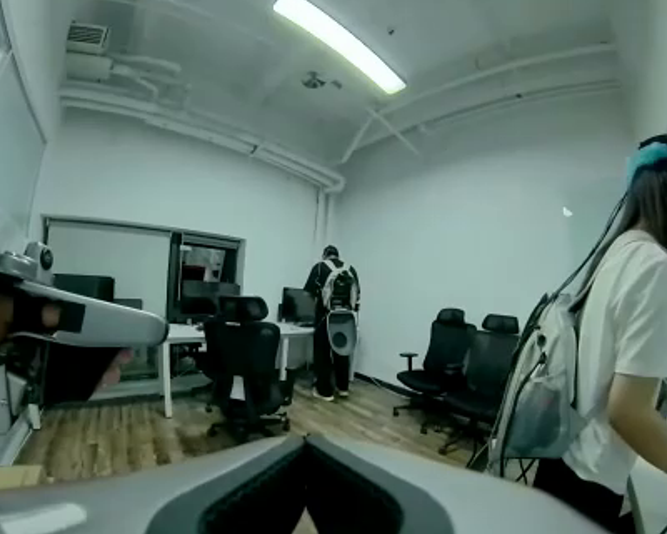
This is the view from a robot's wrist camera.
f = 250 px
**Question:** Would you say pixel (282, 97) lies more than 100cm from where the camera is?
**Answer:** yes

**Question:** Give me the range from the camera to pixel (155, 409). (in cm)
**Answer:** Pixel (155, 409) is at a depth of 178.5cm.

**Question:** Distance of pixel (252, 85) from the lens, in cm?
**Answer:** Pixel (252, 85) has a depth from the camera of 265.3cm.

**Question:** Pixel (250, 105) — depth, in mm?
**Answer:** In this image, the depth of pixel (250, 105) is roughly 2967mm.

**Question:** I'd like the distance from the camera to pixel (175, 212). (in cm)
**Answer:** Measured from the camera, pixel (175, 212) is 247.4cm away.

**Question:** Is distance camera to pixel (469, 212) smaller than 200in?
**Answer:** yes

